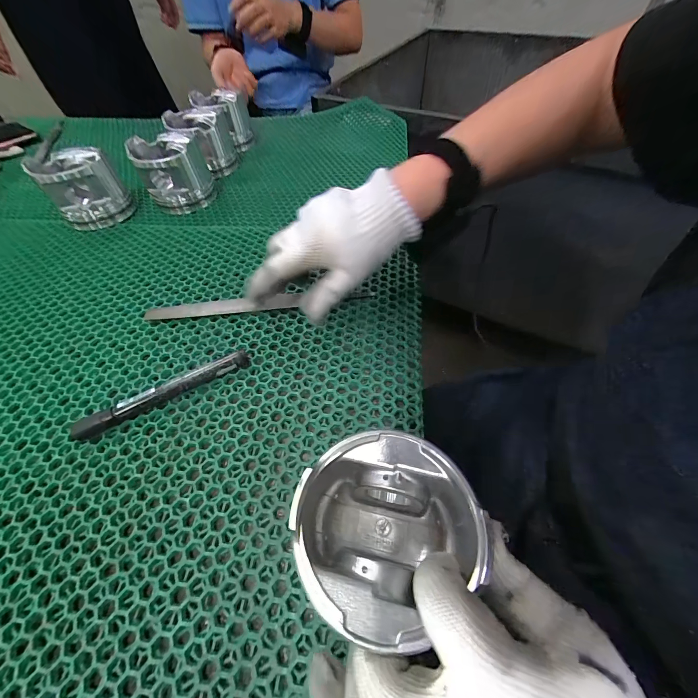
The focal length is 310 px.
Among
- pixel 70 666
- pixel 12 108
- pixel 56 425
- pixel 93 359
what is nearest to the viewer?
pixel 70 666

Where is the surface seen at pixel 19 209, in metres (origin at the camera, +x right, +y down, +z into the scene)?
(-0.518, -0.219, 0.480)

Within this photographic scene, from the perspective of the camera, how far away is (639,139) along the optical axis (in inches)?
9.80

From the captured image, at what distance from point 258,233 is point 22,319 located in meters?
0.276

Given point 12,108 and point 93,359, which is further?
point 12,108

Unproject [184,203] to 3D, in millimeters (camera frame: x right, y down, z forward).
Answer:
(-246, -217, 456)

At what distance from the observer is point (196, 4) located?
793mm

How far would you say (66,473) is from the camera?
0.786ft

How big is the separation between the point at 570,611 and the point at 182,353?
33.1cm

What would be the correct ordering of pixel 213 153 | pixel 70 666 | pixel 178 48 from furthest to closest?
pixel 178 48
pixel 213 153
pixel 70 666

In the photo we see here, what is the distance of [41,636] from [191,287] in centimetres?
29.9

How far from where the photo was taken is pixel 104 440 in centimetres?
25.3

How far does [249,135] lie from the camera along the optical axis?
57.2 cm

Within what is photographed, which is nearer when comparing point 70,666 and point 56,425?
point 70,666

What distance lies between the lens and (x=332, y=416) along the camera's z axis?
260 millimetres

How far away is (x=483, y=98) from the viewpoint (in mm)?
996

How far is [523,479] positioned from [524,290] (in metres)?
0.651

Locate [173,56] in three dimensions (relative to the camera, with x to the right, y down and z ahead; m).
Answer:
(-0.644, -1.073, 1.119)

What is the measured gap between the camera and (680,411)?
15.2 cm

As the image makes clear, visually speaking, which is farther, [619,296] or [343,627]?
[619,296]

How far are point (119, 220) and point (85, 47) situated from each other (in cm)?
95.8

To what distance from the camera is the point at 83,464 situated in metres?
0.243

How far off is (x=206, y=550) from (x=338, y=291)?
0.689ft
